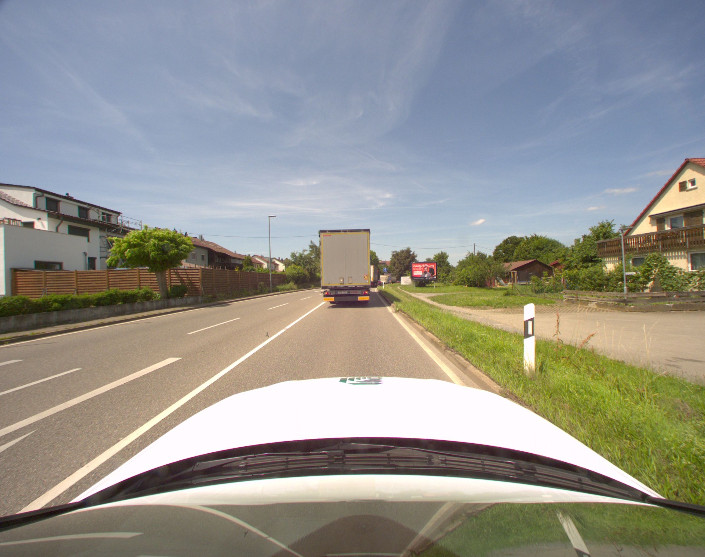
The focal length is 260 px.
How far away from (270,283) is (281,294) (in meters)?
2.63

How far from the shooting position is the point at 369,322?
8.97 metres

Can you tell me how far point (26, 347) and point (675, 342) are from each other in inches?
662

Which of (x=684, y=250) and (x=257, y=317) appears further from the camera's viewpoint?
(x=684, y=250)

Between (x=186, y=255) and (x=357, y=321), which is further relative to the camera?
(x=186, y=255)

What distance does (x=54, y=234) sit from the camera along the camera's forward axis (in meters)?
18.6

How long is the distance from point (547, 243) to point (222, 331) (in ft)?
231

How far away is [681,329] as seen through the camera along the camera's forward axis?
8.95 m

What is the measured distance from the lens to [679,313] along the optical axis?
1239 cm

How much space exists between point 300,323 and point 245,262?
67766 mm

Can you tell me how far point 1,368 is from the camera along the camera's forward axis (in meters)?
4.76

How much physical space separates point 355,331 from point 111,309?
34.7 ft

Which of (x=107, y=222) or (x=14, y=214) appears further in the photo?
(x=107, y=222)

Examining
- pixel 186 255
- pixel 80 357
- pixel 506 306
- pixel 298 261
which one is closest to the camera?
pixel 80 357

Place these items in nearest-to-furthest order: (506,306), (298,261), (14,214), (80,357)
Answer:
1. (80,357)
2. (506,306)
3. (14,214)
4. (298,261)

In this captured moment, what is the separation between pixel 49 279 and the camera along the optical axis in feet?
53.1

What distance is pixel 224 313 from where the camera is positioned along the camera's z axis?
11.8 meters

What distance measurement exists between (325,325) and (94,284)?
17.2 meters

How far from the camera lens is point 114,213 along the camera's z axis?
28534mm

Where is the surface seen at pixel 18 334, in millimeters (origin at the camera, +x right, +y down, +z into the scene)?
(-9645, 1618, 7515)

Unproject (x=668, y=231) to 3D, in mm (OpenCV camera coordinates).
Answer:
(20082, -2874, 17049)

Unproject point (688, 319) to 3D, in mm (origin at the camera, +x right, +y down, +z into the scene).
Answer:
(13708, 1722, 10934)

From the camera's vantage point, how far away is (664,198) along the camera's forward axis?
63.2ft
